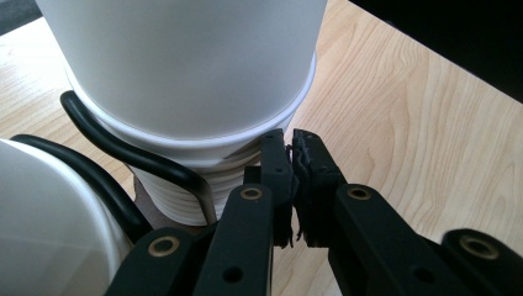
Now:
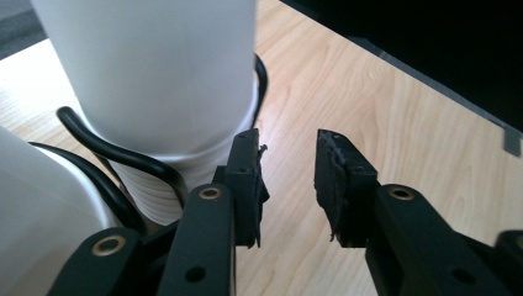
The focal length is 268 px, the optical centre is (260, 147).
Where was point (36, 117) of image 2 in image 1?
[41, 96]
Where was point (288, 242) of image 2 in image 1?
hidden
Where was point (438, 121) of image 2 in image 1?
[477, 111]
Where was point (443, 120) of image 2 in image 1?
[483, 109]
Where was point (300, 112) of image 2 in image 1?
[324, 97]
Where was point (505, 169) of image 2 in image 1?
out of view
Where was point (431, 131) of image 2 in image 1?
[468, 121]
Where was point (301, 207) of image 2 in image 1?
hidden
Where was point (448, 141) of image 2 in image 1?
[488, 133]
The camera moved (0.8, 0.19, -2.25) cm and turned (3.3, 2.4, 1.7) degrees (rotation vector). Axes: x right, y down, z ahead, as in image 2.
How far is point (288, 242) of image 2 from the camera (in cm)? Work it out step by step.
Match in image 1: hidden, so can't triangulate
Estimated depth ≈ 23.2 cm
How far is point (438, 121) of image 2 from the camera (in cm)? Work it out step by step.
Match in image 1: (477, 111)
Lens distortion: small
Without the rotation = (477, 111) rotated by (-3.3, -2.4, -1.7) degrees = (457, 122)
Shift in x = 457 - 438 = 19 px
Pixels from centre = 457 - 260 = 197 px
Depth = (focal length * move right - pixels from centre * move ahead) / shift = (268 * 0.8 - 197 * (-2.25)) / 19 = (214.4 - (-443.25)) / 19 = 657.65 / 19 = 34.6 cm
